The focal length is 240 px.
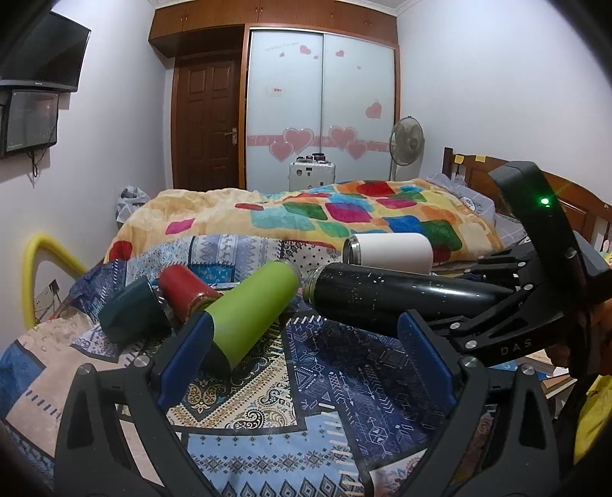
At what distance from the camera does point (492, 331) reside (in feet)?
0.33

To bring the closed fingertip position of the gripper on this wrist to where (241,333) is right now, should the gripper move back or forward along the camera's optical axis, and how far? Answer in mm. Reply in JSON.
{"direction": "forward", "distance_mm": 78}

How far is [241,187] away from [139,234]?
5.138 feet

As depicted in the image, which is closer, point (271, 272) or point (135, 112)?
point (271, 272)

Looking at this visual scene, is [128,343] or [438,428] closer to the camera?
[438,428]

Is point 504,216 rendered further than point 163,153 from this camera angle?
No

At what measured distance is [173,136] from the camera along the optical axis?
2254 mm

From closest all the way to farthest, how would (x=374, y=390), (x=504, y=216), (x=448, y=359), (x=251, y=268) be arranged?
1. (x=448, y=359)
2. (x=374, y=390)
3. (x=251, y=268)
4. (x=504, y=216)

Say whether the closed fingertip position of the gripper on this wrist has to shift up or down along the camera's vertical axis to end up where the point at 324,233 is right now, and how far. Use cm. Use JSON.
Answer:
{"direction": "up", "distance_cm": 7.4}

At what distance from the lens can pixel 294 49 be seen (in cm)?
164.4

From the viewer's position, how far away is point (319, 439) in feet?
0.47

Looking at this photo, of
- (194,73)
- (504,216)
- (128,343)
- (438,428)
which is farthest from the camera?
(194,73)

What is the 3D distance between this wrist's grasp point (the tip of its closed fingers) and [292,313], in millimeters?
189

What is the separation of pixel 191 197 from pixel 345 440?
2.943 ft

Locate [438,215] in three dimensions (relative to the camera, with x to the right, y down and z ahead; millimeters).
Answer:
(555, -132, 875)

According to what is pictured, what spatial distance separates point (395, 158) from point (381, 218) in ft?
3.70

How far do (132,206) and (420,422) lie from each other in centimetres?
193.8

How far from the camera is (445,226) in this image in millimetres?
819

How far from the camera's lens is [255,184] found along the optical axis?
2.14 meters

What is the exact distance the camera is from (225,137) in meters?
2.41

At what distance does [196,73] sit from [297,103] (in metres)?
1.43

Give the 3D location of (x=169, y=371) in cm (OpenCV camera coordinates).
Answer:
(-4.9, 4.5, 6.5)

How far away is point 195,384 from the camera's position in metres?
0.19

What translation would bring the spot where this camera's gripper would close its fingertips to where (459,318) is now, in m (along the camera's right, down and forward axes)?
(0.103, 0.014, -0.002)

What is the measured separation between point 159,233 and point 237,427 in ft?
2.02

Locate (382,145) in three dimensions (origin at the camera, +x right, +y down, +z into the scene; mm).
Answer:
(778, -1034, 2155)

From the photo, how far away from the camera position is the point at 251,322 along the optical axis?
0.741 feet
